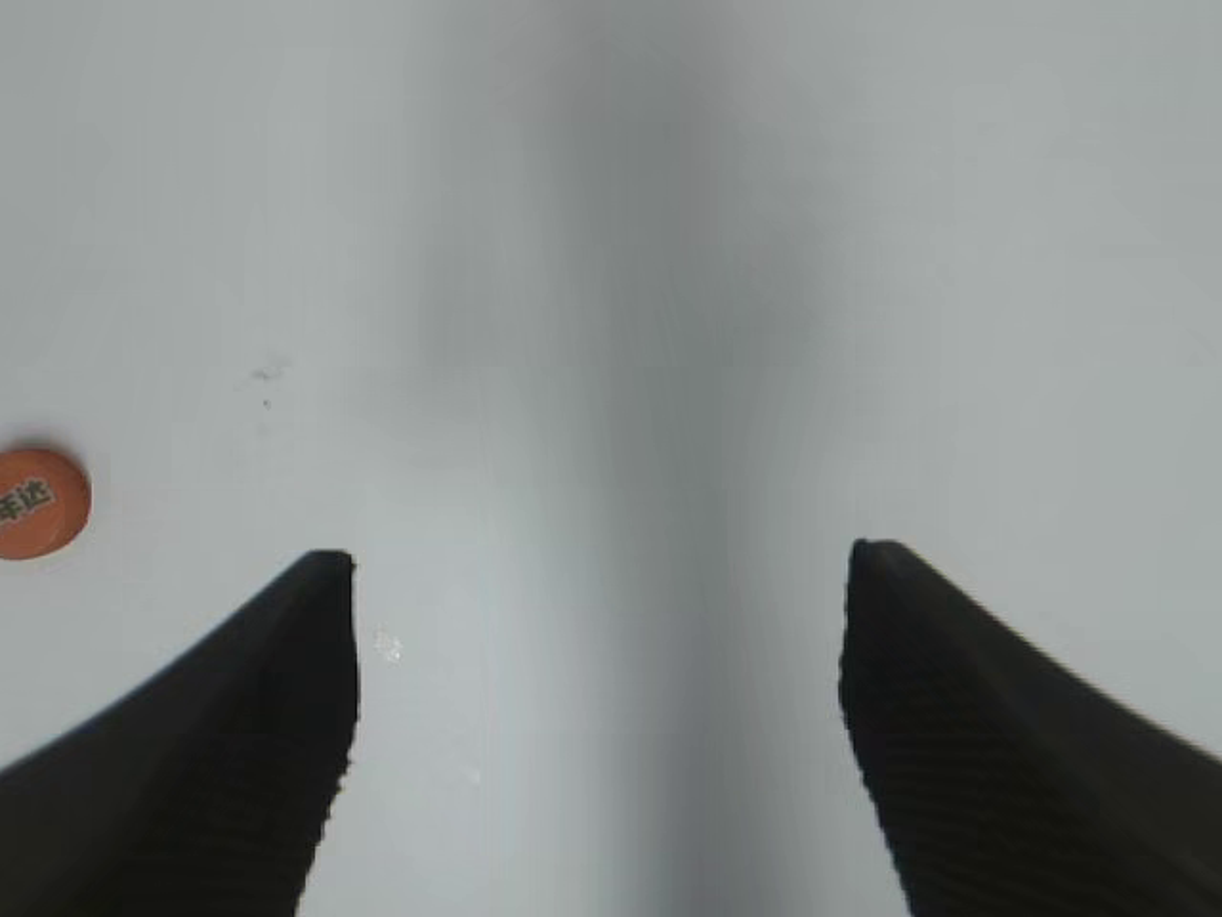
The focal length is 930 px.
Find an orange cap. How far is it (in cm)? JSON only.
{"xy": [44, 488], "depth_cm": 24.8}
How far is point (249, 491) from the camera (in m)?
0.26
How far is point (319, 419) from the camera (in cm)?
26.2
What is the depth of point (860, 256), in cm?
26.8
